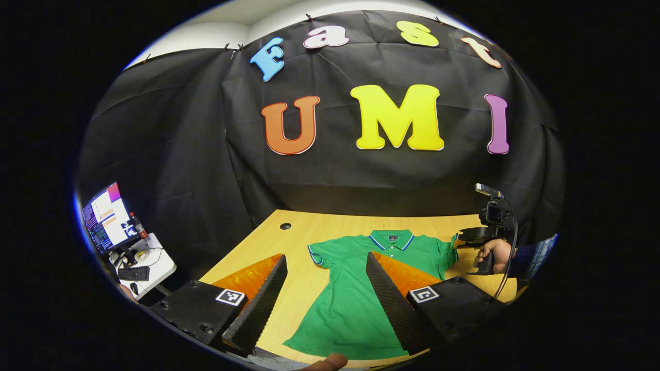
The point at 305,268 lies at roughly 452 mm from the camera.
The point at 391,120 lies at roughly 524 mm from the camera.
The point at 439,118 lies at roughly 458 mm from the camera.
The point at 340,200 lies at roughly 711 mm from the camera.
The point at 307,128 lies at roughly 642 mm from the camera.
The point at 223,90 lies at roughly 630 mm from the camera.
